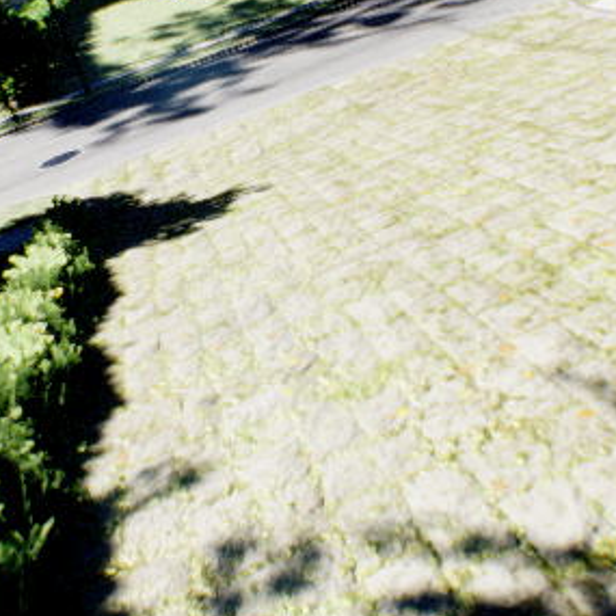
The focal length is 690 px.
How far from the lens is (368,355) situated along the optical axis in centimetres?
527

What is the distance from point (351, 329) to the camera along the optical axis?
18.6ft

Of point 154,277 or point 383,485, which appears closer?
point 383,485

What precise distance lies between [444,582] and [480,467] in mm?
722

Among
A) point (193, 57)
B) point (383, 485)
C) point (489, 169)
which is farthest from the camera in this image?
point (193, 57)

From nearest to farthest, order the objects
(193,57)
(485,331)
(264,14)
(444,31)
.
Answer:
(485,331)
(444,31)
(193,57)
(264,14)

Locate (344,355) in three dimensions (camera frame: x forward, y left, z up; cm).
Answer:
(536, -25, -31)

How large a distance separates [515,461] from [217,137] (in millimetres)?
10933

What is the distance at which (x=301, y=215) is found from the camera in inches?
334

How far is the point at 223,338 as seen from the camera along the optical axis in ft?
20.4

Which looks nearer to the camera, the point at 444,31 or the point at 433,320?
the point at 433,320

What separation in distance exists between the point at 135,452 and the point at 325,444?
4.72 ft

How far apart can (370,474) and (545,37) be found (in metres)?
11.2

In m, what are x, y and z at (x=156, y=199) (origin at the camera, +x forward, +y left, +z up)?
(11.56, 2.61, 1.87)

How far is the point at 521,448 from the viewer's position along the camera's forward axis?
403cm

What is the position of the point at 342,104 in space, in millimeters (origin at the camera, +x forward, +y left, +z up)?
(12919, -662, 3902)

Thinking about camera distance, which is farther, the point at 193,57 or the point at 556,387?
the point at 193,57

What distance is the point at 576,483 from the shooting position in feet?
12.3

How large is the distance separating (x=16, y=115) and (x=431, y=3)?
14072 mm

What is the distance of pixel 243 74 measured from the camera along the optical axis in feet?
59.7

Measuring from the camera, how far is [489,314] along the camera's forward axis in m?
5.26

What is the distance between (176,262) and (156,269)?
257mm

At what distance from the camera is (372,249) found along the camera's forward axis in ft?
22.6
